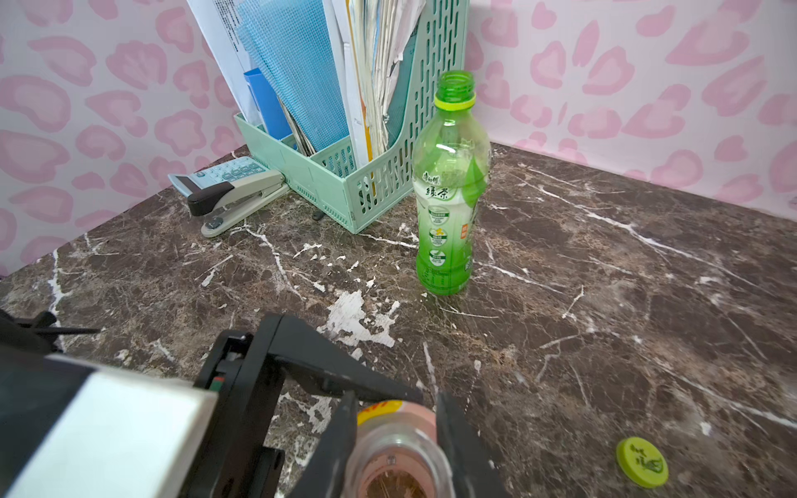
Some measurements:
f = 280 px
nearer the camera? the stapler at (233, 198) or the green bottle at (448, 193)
The green bottle.
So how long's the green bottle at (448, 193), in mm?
212 mm.
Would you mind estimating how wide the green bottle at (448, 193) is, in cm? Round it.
6 cm.
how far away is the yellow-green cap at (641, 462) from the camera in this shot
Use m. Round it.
0.22 m.
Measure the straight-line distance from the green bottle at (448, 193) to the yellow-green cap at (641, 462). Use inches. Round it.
10 in.
